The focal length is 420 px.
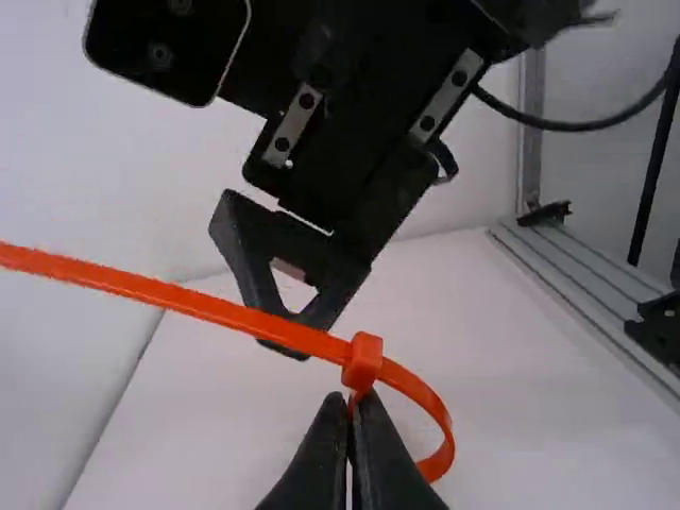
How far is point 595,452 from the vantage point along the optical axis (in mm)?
410

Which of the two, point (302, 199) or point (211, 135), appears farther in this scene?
point (211, 135)

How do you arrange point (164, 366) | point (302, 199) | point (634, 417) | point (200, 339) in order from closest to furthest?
point (302, 199) < point (634, 417) < point (164, 366) < point (200, 339)

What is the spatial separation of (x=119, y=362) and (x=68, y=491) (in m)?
0.196

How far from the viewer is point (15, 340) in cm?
45.5

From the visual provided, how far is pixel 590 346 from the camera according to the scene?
0.543 m

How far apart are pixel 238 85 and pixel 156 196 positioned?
0.770m

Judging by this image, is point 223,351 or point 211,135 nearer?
point 223,351

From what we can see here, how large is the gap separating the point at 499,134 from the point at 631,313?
46.9cm

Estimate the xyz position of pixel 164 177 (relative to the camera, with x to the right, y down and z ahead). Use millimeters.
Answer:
(-372, -163, 831)

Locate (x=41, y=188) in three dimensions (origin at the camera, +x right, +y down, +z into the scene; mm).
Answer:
(-412, -94, 550)

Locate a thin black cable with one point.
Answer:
(574, 125)

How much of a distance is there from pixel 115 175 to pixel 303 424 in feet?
1.855

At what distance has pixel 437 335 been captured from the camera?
0.618 meters

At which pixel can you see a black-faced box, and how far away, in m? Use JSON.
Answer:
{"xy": [166, 43], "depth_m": 0.137}

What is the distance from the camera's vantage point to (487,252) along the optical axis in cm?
82.8

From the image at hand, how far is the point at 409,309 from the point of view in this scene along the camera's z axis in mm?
688

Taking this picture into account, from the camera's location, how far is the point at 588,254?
2.268 feet

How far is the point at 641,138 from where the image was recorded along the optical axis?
2.768 feet
